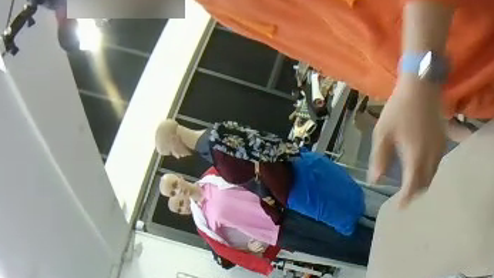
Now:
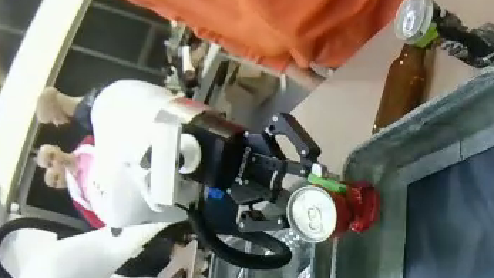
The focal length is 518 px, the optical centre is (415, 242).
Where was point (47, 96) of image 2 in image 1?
[167, 128]
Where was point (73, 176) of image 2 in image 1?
[197, 205]
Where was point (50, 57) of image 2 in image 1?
[174, 83]
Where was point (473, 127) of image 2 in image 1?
out of view
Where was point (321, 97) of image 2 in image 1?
[460, 160]
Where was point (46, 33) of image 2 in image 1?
[170, 56]
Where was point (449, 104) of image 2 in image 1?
out of view
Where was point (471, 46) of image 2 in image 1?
out of view
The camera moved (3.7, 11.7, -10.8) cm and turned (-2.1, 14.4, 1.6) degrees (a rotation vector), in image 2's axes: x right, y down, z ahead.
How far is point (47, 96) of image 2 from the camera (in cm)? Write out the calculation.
Match in image 1: (167, 128)
Lens distortion: too large to triangulate
Depth ≈ 188.0 cm
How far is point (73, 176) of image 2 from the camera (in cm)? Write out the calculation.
Match in image 1: (197, 205)
Lens distortion: too large to triangulate
Depth ≈ 257.7 cm
